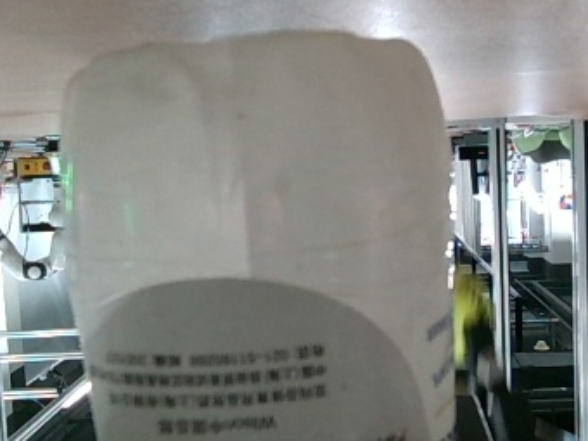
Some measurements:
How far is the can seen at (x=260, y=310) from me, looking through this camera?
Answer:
10.2 centimetres, roughly.
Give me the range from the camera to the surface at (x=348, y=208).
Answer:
Roughly 10.4 centimetres.
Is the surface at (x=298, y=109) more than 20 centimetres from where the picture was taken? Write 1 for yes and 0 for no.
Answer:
0
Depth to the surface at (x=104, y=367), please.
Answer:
10.5 centimetres, roughly.
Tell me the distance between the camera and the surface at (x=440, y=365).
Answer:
Its depth is about 11.6 centimetres.
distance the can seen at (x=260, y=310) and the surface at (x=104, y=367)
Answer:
The distance is about 2.5 centimetres.
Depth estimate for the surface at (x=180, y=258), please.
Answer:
10.3 centimetres.
